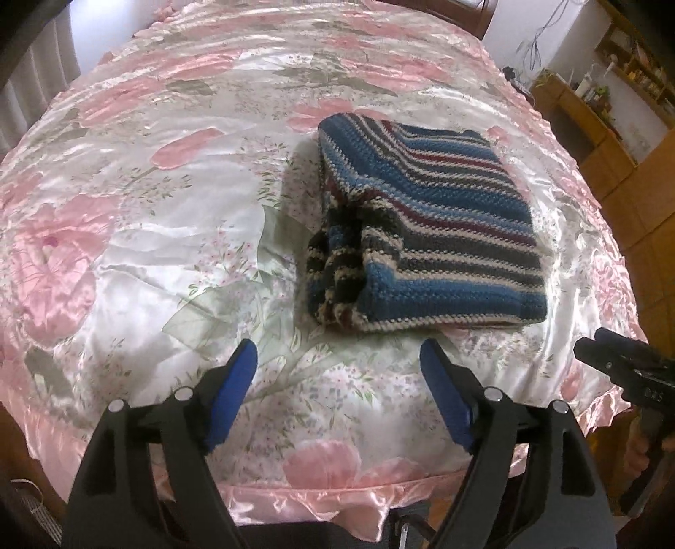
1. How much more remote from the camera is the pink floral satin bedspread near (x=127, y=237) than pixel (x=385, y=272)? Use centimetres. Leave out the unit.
3
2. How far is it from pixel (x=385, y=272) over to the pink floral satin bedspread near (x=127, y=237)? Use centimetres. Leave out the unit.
23
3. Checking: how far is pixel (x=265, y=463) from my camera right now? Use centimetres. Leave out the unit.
15
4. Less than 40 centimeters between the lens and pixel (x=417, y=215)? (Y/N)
Y
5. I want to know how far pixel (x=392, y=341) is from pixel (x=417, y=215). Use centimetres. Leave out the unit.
10
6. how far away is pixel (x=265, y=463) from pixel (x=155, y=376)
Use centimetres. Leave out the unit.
11
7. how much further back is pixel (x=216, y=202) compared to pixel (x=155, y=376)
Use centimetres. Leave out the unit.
7
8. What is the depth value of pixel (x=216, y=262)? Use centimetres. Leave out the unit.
20
